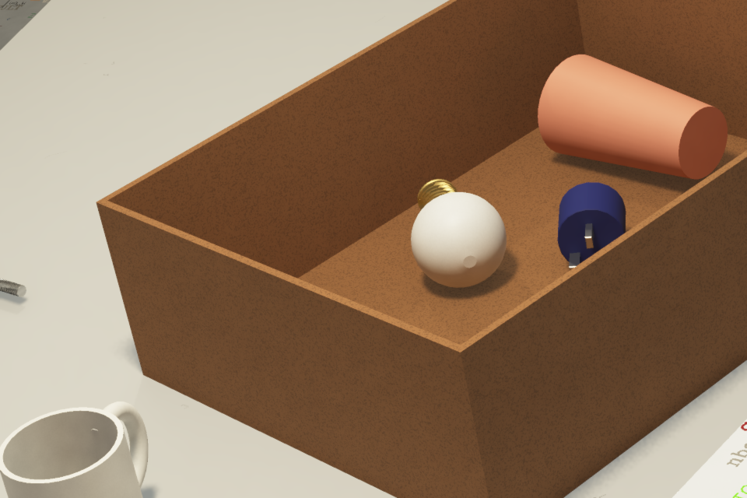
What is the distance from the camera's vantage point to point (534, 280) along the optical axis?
1.460 meters

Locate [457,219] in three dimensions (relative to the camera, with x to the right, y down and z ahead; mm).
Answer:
(50, -18, 1435)

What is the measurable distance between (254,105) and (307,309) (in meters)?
0.491

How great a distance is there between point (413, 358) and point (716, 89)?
426mm

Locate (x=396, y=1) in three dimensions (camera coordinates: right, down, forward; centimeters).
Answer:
(1.8, -18.9, 185.6)

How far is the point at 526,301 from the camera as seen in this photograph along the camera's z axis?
3.991ft

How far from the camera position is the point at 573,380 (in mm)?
1253

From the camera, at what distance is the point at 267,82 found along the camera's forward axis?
5.821 ft

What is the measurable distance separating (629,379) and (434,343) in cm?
13.6

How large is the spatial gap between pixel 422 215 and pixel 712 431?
244 millimetres

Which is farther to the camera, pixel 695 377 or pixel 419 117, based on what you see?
pixel 419 117

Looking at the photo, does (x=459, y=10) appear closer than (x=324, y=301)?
No

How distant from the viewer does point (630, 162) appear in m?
1.523

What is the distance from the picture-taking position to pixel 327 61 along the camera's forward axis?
1786 mm

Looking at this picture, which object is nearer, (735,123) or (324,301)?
(324,301)

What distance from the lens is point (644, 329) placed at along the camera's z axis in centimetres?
128.2

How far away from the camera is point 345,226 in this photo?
1.530 m
